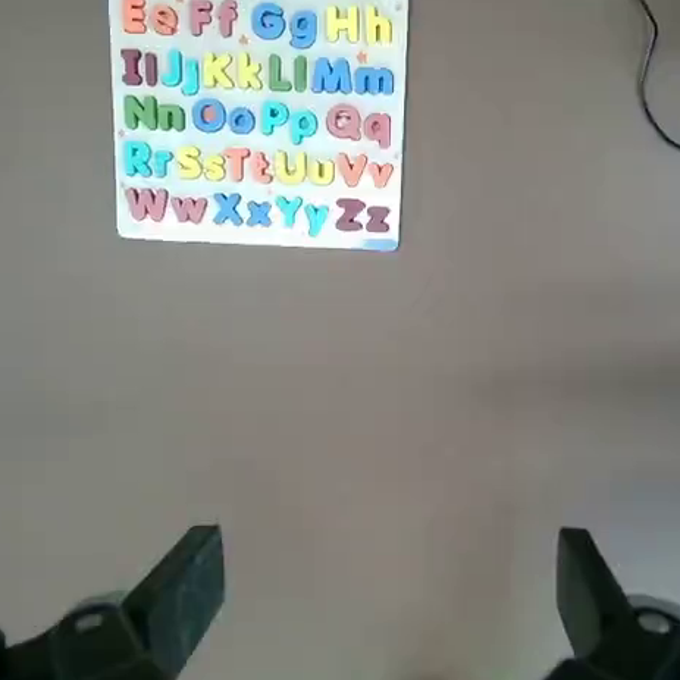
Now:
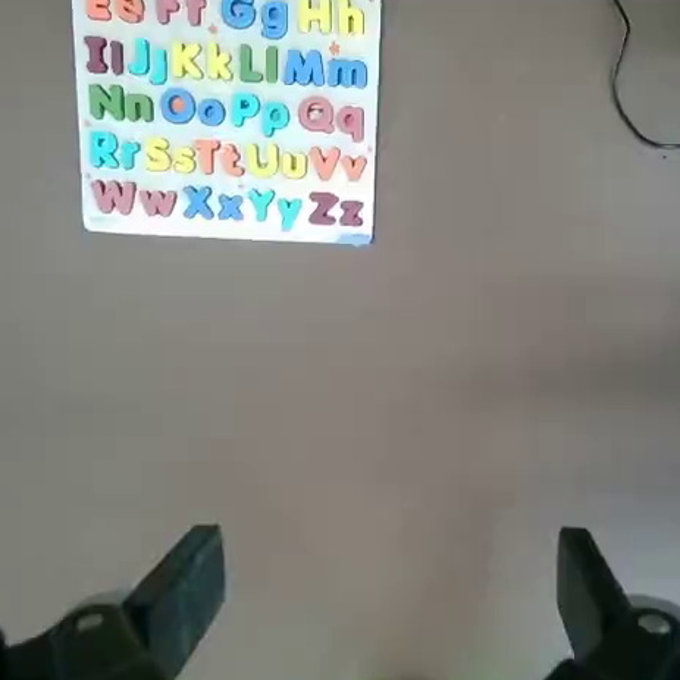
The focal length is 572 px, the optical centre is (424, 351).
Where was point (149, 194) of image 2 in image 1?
[180, 201]
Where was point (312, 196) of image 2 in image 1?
[339, 202]
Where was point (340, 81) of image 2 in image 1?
[367, 89]
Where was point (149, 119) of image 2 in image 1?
[180, 128]
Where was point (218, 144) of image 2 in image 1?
[247, 152]
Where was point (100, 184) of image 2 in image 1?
[134, 192]
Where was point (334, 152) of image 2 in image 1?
[361, 158]
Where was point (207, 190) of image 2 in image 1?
[237, 197]
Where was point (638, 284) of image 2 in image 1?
[666, 289]
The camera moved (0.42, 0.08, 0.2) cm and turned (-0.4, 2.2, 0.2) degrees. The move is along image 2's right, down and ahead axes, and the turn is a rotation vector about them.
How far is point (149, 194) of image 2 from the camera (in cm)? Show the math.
Match in image 1: (180, 201)
Lens distortion: small
With the camera's turn undone = (180, 201) rotated by (0.4, -2.2, -0.2) degrees = (153, 195)
Parallax in x = 153 - 149 = 4 px, too small to triangulate
Depth: about 58.6 cm
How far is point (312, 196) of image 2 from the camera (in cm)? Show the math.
Match in image 1: (339, 202)
Lens distortion: small
With the camera's turn undone = (339, 202) rotated by (0.4, -2.2, -0.2) degrees = (316, 197)
Parallax in x = 316 - 312 = 4 px, too small to triangulate
Depth: about 59.0 cm
